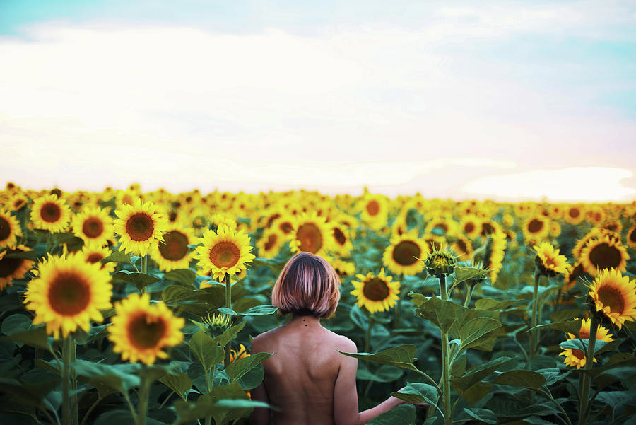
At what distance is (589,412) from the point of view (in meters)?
3.02

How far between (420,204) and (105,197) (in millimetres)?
7715

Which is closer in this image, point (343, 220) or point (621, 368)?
point (621, 368)

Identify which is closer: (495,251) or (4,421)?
(4,421)

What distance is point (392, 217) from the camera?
12.9m

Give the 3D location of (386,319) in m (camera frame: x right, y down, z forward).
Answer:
(0.69, 1.07, 4.95)

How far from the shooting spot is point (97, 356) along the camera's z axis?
391cm

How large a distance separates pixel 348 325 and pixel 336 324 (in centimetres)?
14

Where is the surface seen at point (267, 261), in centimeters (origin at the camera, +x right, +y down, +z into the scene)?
(-43, 41, 417)

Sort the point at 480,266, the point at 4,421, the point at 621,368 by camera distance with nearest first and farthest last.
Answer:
the point at 4,421 → the point at 621,368 → the point at 480,266

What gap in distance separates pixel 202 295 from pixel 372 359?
1170mm

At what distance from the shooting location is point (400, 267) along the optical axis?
230 inches

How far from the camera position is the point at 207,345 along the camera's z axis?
232 cm

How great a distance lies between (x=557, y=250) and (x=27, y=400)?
3799 mm

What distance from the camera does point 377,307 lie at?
4.73 meters

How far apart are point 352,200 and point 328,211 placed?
5680mm

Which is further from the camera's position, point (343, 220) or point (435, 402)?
point (343, 220)

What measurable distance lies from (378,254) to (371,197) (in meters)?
2.05

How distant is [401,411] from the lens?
2559 millimetres

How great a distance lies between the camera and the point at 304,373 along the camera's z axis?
2.93 meters

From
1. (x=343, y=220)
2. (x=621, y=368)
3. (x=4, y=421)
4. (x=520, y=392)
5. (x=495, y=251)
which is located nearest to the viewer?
(x=4, y=421)

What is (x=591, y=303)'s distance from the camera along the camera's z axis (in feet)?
8.77

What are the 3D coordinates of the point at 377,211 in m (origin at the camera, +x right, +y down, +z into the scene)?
(1.10, -0.01, 9.27)
